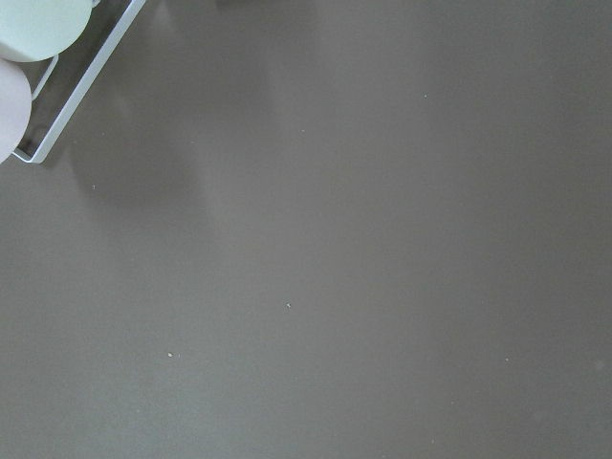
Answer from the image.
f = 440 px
[INFO] the point at (19, 302) distance from lens: 37.0 cm.
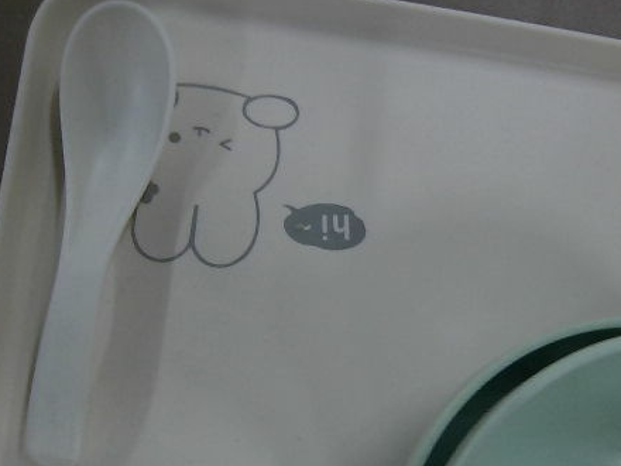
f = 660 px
[INFO] the point at (610, 232) distance from lens: 23.4 cm.
